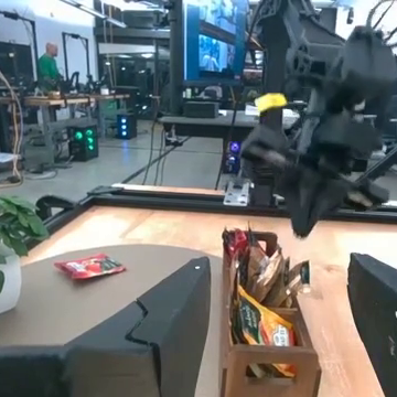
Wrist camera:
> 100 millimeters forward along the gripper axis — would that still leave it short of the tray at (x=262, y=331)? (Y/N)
Y
